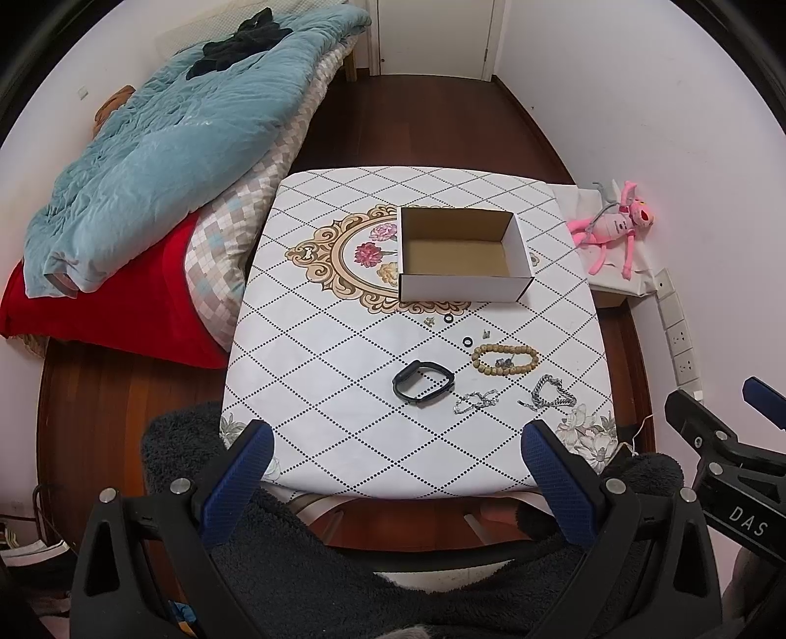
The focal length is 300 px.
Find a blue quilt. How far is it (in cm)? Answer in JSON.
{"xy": [184, 138], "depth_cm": 37.6}
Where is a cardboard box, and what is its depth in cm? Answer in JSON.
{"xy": [454, 253], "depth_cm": 45.8}
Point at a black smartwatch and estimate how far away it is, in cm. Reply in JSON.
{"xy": [413, 367], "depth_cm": 37.9}
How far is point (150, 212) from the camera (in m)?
0.348
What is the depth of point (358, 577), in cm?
27.2
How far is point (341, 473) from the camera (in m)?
0.341
